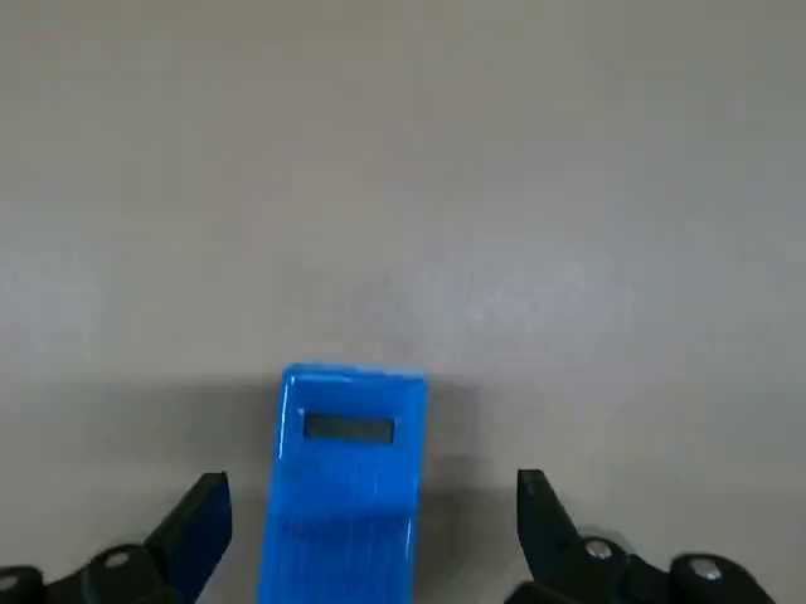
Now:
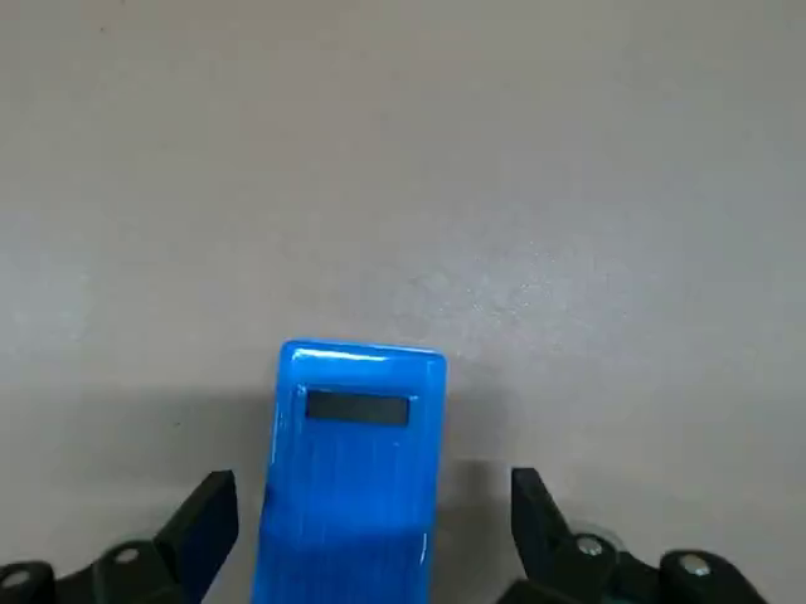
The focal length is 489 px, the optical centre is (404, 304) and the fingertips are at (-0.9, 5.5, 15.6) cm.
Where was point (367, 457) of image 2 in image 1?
[356, 468]
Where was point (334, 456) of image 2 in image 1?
[327, 467]
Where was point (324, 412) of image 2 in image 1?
[319, 431]
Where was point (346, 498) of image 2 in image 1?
[338, 503]
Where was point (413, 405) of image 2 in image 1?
[397, 425]
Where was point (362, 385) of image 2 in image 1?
[352, 409]
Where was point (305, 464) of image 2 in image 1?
[301, 473]
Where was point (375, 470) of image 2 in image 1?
[364, 479]
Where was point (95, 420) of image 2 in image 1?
[105, 412]
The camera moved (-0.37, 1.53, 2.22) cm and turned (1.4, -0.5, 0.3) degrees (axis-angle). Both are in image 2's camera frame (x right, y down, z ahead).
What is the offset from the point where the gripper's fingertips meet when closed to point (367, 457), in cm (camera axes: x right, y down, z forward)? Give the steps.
Same point in image 1: (356, 468)
Lens distortion: small
Without the rotation = (356, 468) rotated by (-1.4, 0.5, -0.3) degrees = (361, 482)
Shift in y = 482 − 457 = 25 px
Pixels from centre = 482 − 304 = 178 px
Depth = (focal length × move down − pixels from centre × move ahead) / shift = (489 × 1.53 − 178 × 2.22) / 25 = (748.17 − 395.16) / 25 = 353.01 / 25 = 14.1 cm
Right of the camera = (x − centre x) × depth / focal length = (367 − 404) × 14.1 / 489 = -1.1 cm
Down from the camera = (y − centre y) × depth / focal length = (457 − 304) × 14.1 / 489 = 4.4 cm
From the fingertips = (right, down, depth) − fingertips = (-1.1, 4.4, 14.1) − (-0.9, 5.5, 15.6) = (-0.2, -1.1, -1.5) cm
Would closing now pinch that exact spot? maybe
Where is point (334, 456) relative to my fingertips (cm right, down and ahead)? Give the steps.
Same point in image 1: (327, 467)
Lens distortion: small
Without the rotation = (327, 467) rotated by (-1.4, 0.5, -0.3) degrees = (332, 481)
Shift in y = 481 − 456 = 25 px
Pixels from centre = 481 − 304 = 177 px
Depth = (focal length × move down − pixels from centre × move ahead) / shift = (489 × 1.53 − 177 × 2.22) / 25 = (748.17 − 392.94) / 25 = 355.23 / 25 = 14.2 cm
Right of the camera = (x − centre x) × depth / focal length = (334 − 404) × 14.2 / 489 = -2.0 cm
Down from the camera = (y − centre y) × depth / focal length = (456 − 304) × 14.2 / 489 = 4.4 cm
From the fingertips = (right, down, depth) − fingertips = (-2.0, 4.4, 14.2) − (-0.9, 5.5, 15.6) = (-1.1, -1.1, -1.4) cm
Would closing now pinch that exact spot? maybe
